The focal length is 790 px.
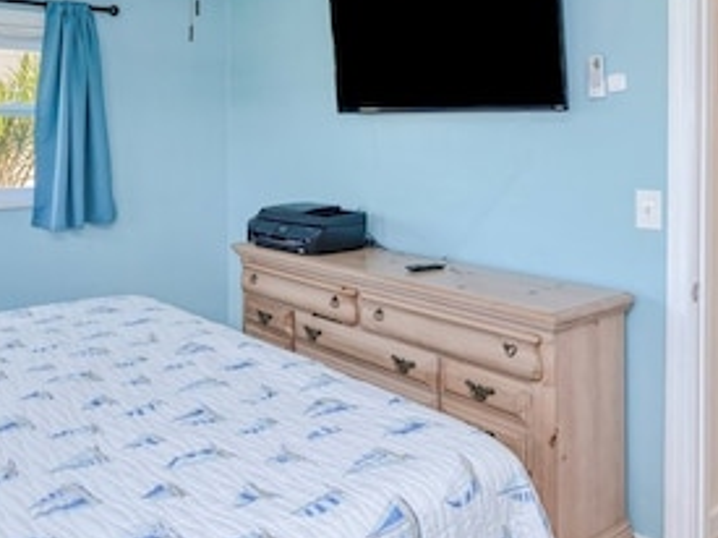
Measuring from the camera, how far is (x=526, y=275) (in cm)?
307

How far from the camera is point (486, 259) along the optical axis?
3.23 metres

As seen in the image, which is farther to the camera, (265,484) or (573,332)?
(573,332)

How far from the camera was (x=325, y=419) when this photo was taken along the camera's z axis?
1.99 meters

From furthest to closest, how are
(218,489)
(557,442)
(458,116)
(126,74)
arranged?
(126,74) → (458,116) → (557,442) → (218,489)

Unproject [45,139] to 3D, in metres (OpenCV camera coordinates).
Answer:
(-1.52, -0.62, 3.59)

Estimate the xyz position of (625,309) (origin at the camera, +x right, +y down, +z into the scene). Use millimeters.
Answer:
(848, 118, 2774)

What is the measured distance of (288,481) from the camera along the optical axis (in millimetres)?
1642

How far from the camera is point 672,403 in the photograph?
2.75 meters

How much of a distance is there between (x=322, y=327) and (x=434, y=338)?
59 cm

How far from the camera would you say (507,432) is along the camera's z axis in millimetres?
2655

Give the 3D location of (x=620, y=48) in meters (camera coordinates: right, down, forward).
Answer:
(0.85, -0.74, 2.71)

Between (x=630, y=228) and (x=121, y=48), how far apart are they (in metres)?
2.54

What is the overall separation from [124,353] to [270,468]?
0.94 m

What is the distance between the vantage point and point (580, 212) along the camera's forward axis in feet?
9.55

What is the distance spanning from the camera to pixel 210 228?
171 inches

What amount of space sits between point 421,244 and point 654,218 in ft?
3.36

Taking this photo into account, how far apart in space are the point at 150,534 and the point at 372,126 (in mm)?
2501

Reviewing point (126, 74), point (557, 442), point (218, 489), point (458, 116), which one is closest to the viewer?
point (218, 489)

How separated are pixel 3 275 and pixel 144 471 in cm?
232

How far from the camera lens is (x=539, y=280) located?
298 centimetres

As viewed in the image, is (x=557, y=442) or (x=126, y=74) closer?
(x=557, y=442)

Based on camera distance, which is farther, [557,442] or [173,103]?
[173,103]
